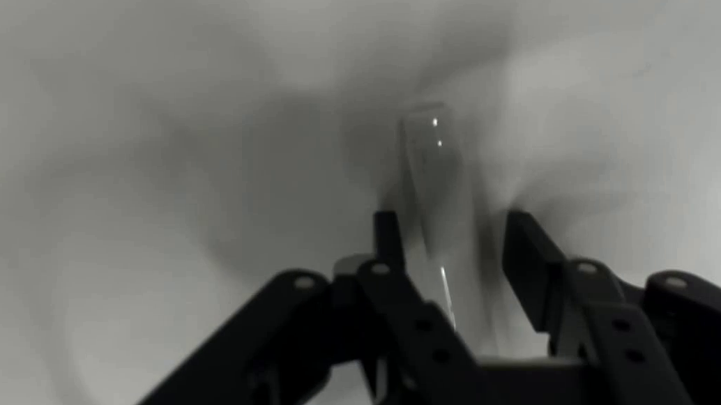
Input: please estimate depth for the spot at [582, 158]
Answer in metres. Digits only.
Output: 0.166
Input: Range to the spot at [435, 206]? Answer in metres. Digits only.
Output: 0.165
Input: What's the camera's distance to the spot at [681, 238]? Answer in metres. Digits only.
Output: 0.174
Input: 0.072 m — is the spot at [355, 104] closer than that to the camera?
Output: no
